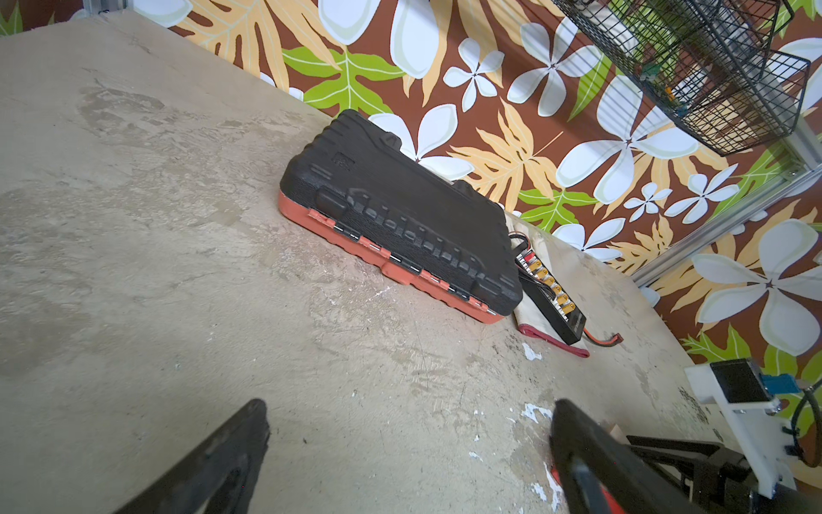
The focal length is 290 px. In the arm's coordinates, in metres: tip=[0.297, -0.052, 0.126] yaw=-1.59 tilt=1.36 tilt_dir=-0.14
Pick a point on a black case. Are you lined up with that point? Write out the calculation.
Black case: pixel (352, 177)
Where the gripper would land, going straight down: (302, 503)
Error right in the image: about -0.030 m (measured in the arm's xy plane; from this camera angle, the point appears right of the landing spot)
Error up in the image: about 0.218 m
Image right, in the arm's axes = (cos(yaw), sin(yaw)) = (cos(-1.59), sin(-1.59)) = (-0.019, -1.000)
Image up, in the arm's axes = (-sin(yaw), cos(yaw)) = (1.000, -0.019)
Move = error right * image right + error up * image up = -0.030 * (-0.019, -1.000) + 0.218 * (1.000, -0.019) = (0.219, 0.026) m
Goal = tip + move = (0.297, -0.052) + (0.219, 0.026) = (0.516, -0.026) m
Length of the move = sqrt(0.219^2 + 0.026^2) = 0.221 m
Lined up (within 0.02 m)? 0.221 >= 0.02, so no
